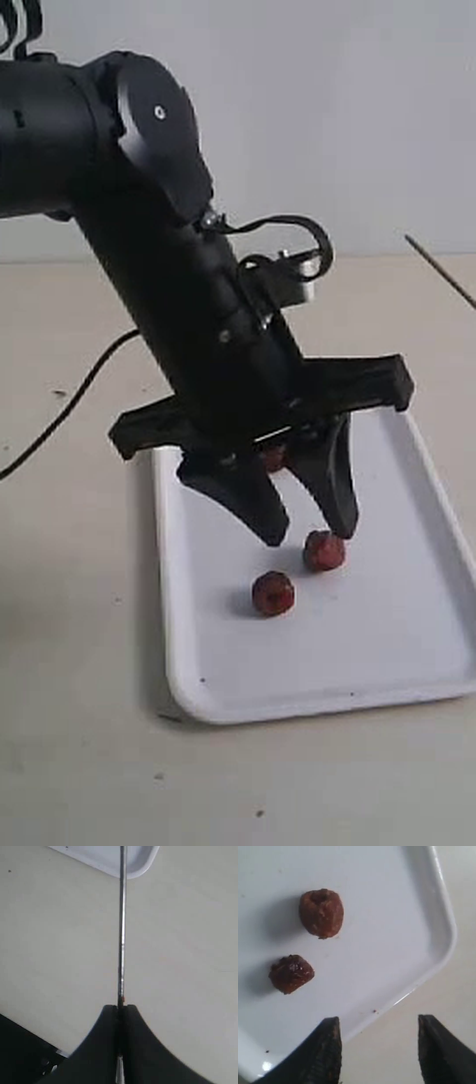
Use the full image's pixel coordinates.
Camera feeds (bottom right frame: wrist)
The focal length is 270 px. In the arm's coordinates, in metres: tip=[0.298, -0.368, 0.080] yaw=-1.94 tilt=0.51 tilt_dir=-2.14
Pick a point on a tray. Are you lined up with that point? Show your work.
Tray: at (444, 911)
Going straight down, the gripper lands at: (319, 962)
Error right in the image ≈ 0.105 m
Error up in the image ≈ 0.025 m
Image right, in the arm's axes = (cos(yaw), sin(yaw)) = (cos(-1.94), sin(-1.94)) = (-0.361, -0.933)
Image up, in the arm's axes = (-sin(yaw), cos(yaw)) = (0.933, -0.361)
Move = error right × image right + error up × image up = 0.105 × (-0.361, -0.933) + 0.025 × (0.933, -0.361) = (-0.015, -0.107) m
New position = tip + move = (0.298, -0.368) + (-0.015, -0.107) = (0.283, -0.475) m
Distance to move = √((-0.015)² + (-0.107)²) = 0.108 m
Lined up (within 0.02 m)? 0.108 ≥ 0.02, so no
